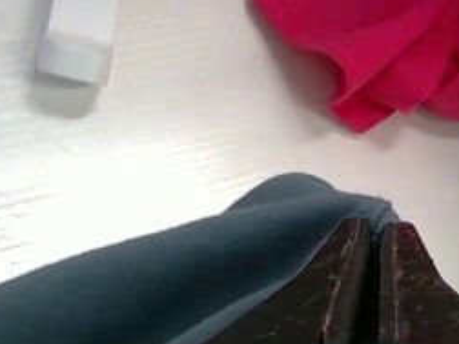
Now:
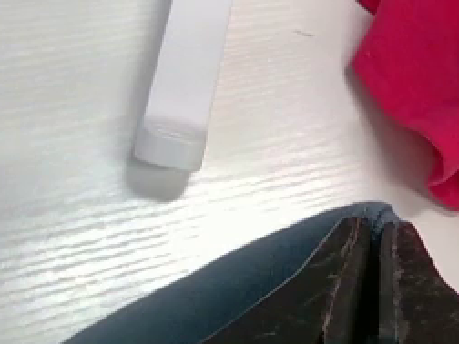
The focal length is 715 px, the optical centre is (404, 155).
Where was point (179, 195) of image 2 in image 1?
[89, 107]
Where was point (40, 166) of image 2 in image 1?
out of view
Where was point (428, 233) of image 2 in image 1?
[334, 153]
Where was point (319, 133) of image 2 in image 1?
[223, 60]
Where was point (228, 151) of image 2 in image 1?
[133, 73]
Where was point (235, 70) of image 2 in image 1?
out of view
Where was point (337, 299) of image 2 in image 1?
on the gripper
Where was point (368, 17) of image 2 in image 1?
out of view
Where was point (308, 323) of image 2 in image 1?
on the gripper
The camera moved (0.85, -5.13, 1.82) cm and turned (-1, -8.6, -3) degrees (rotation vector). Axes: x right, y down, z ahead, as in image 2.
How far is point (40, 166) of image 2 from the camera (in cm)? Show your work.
Same point in image 1: out of view, so can't triangulate
Depth ≈ 30.8 cm
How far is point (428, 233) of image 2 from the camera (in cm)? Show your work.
Same point in image 1: (334, 153)
Lens distortion: small
With the camera's turn undone = (334, 153) rotated by (1, 8.6, 3) degrees = (442, 140)
Disparity in y = 140 - 233 = -93 px
Pixels from centre = 140 - 155 = -15 px
Depth = (focal length * move down - pixels from centre * move ahead) / disparity = (715 * (-5.13) - (-15) * 1.82) / (-93) = (-3667.95 - (-27.3)) / (-93) = -3640.65 / (-93) = 39.1 cm
